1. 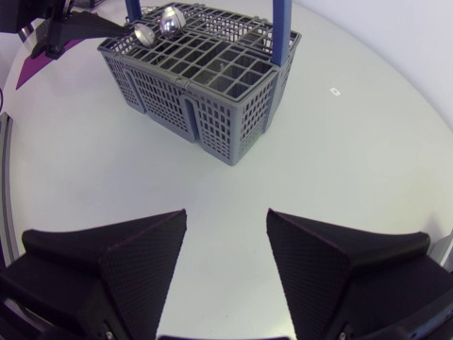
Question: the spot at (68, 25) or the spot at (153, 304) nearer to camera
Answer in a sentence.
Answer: Pretty sure it's the spot at (153, 304).

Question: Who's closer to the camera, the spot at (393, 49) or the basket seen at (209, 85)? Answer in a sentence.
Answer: The basket seen at (209, 85) is the nearer one.

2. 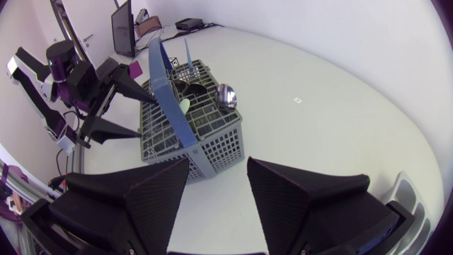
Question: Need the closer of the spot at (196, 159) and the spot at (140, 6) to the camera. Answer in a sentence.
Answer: The spot at (196, 159) is the nearer one.

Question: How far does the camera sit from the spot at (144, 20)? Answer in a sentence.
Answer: The camera is 111.1 cm from the spot at (144, 20).

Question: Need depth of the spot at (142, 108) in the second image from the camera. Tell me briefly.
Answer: Somewhere near 26.4 cm.

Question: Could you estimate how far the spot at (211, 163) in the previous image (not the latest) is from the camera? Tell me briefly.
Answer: Close to 27.0 cm.

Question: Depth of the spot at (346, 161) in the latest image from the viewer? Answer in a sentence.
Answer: It's roughly 24.0 cm from the lens.

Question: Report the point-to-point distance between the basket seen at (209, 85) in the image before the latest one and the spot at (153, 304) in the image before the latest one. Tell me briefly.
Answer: Roughly 15.7 cm.

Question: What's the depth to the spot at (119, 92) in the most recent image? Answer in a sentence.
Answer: It's roughly 25.0 cm from the lens.

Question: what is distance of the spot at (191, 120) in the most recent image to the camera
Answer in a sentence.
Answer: The spot at (191, 120) in the most recent image sits about 22.6 cm away.

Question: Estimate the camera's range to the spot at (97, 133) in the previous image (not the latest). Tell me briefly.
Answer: 29.4 cm from the camera.

